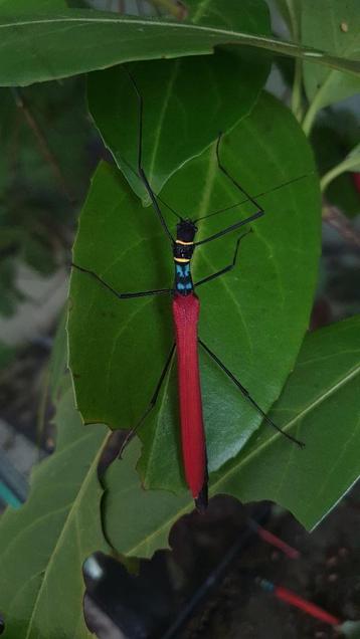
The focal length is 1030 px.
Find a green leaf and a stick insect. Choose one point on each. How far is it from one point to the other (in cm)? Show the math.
Green leaf: pixel (228, 302), depth ≈ 25.2 cm
Stick insect: pixel (188, 328), depth ≈ 24.6 cm
Difference in the image plane ≈ 1.2 cm
Depth difference = 25.2 − 24.6 = 0.6 cm
Straight-line distance = √(difference in the image plane² + depth difference²) = √(1.2² + 0.6²) = 1.3 cm
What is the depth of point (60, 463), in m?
0.335
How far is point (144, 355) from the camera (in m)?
0.254
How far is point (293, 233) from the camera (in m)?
0.251
